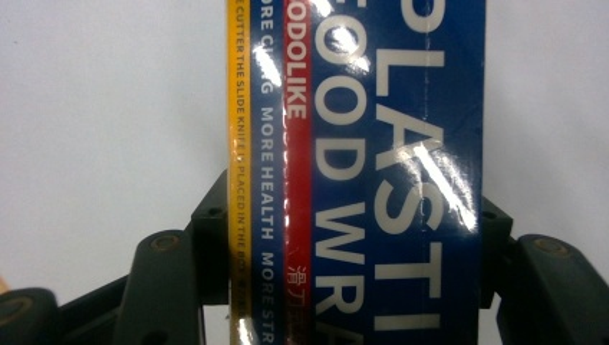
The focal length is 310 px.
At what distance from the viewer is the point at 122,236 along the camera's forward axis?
0.399 feet

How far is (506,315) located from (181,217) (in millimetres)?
107

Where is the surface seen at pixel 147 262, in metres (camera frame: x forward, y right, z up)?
(0.059, -0.030, -0.017)

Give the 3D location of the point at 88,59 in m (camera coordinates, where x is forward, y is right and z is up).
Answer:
(0.117, -0.081, 0.042)

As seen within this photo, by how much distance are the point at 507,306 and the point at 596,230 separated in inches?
3.76

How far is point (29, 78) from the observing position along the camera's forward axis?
11.7 centimetres

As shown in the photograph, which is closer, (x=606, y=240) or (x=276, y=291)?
(x=276, y=291)

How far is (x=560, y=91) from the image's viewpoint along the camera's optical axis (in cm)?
11.9

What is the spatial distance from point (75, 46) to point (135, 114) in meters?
0.033

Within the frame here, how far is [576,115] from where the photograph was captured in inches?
4.73

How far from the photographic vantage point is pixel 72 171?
0.120 metres

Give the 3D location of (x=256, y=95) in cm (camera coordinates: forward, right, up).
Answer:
(5.7, -0.9, 1.4)

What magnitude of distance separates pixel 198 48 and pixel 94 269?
0.314ft

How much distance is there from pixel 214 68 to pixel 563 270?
11.7 cm

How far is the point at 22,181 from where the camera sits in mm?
120

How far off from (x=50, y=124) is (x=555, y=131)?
19.4cm

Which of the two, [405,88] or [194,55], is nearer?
[405,88]

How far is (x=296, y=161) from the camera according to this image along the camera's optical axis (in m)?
0.057

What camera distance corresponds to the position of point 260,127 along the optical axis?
57 mm

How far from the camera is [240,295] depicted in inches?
2.32
